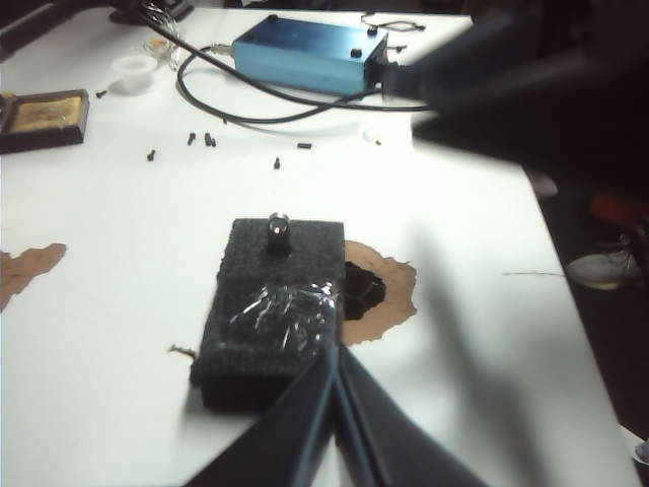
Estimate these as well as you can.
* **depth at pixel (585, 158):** 13 cm.
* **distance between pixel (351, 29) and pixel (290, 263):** 32 cm.
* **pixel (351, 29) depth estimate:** 47 cm.
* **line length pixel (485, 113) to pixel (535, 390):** 17 cm.
